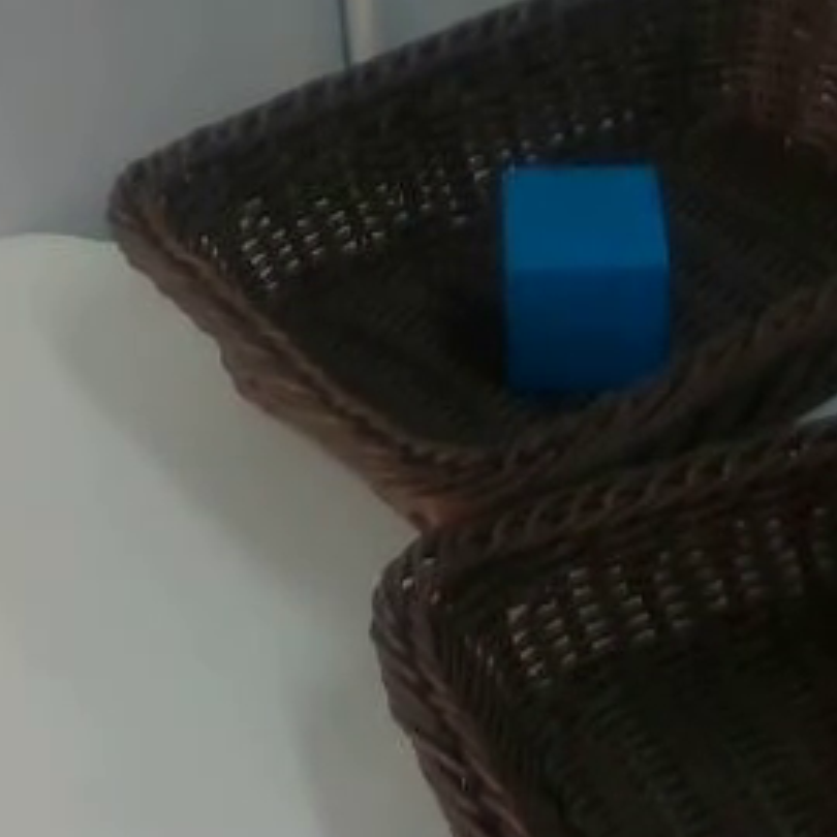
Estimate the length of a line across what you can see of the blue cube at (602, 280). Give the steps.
True span: about 4.9 cm
Endpoints: (503, 280), (668, 280)
Apparent span = 668 - 503 = 165 px
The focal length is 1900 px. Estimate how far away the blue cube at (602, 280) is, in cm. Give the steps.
Depth = focal length * true span / apparent span = 1900 * 4.9 / 165 = 56.4 cm
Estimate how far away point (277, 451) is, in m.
0.609
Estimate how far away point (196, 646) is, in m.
0.552
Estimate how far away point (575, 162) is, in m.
0.689
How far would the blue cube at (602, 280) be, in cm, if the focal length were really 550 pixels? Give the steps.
Depth = focal length * true span / apparent span = 550 * 4.9 / 165 = 16.3 cm
